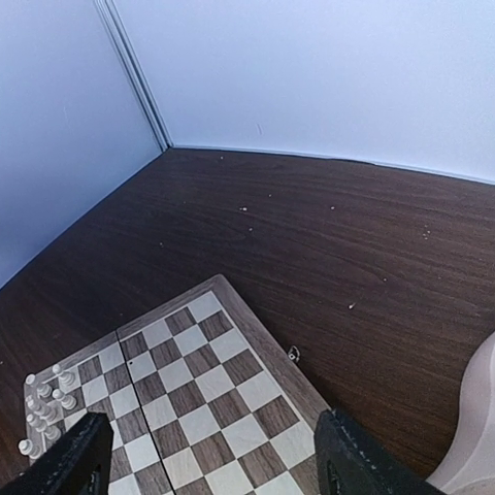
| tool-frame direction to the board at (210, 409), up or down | down |
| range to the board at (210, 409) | 28.3 cm |
